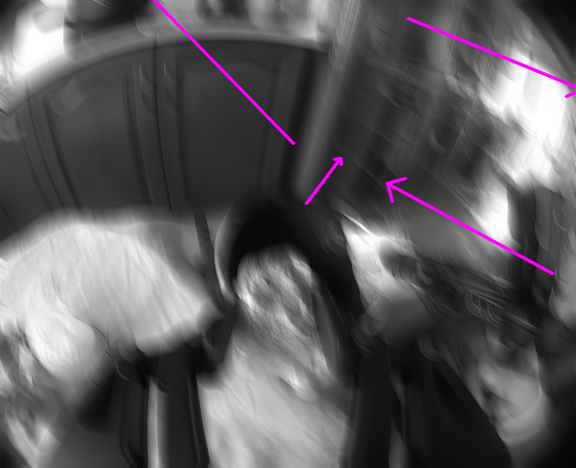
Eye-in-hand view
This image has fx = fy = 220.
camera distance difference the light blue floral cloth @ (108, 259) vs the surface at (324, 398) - 0.057 meters
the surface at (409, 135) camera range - 0.797 meters
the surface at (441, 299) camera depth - 0.108 meters
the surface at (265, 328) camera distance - 0.105 meters
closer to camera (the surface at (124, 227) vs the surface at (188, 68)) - the surface at (124, 227)
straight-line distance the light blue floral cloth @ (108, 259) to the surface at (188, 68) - 0.551 meters
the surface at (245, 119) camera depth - 0.652 meters
